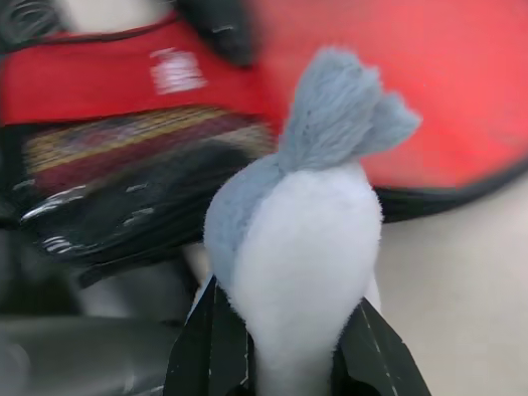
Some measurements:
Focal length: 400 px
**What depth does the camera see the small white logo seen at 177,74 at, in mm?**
It's roughly 195 millimetres from the lens.

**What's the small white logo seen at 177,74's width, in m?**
Maybe 0.022 metres.

